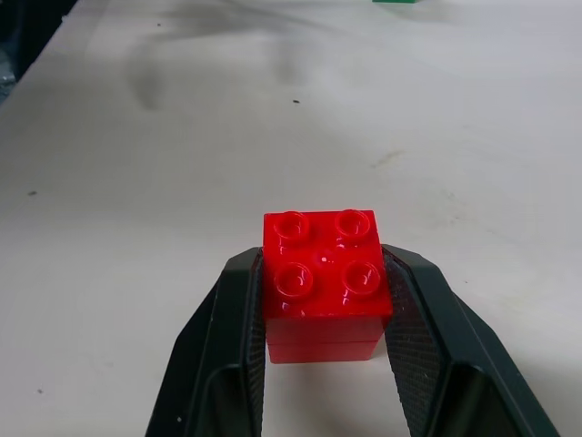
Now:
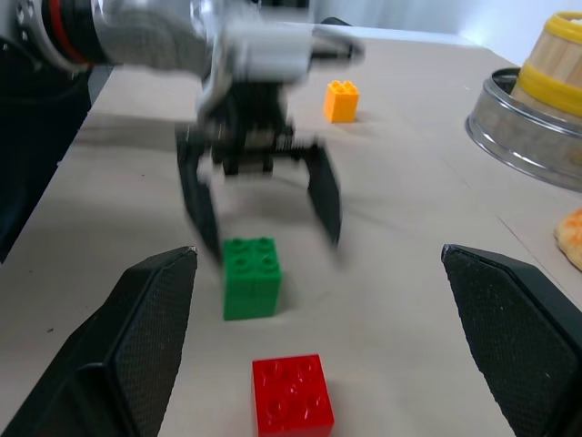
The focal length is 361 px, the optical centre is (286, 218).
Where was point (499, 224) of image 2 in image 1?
out of view
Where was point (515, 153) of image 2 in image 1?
out of view
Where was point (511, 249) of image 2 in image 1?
out of view
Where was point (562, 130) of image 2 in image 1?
out of view
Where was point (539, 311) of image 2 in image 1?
on the gripper
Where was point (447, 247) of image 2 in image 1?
on the gripper
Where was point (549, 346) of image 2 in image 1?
on the gripper
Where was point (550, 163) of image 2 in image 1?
out of view
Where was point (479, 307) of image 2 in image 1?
on the gripper
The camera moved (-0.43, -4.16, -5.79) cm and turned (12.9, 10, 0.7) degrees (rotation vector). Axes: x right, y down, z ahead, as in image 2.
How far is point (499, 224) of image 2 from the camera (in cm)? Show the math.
In image 1: out of view, so can't triangulate
Depth ≈ 31.5 cm
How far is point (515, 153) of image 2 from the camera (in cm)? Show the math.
In image 1: out of view, so can't triangulate
Depth ≈ 39.9 cm
